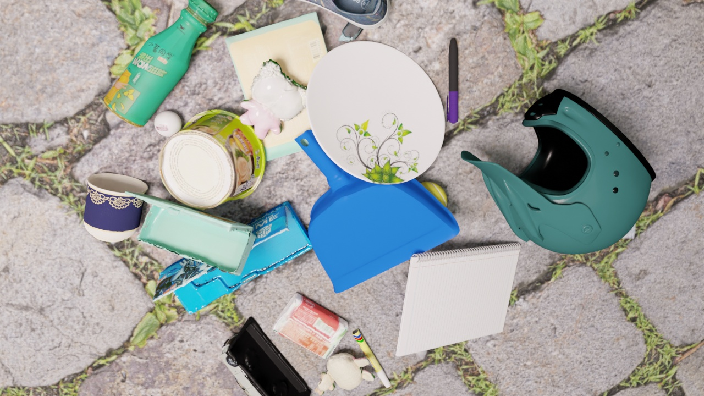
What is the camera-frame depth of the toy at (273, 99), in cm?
74.3
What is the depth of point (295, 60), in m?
0.759
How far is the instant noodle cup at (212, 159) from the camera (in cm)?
75.6
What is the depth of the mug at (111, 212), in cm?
79.3
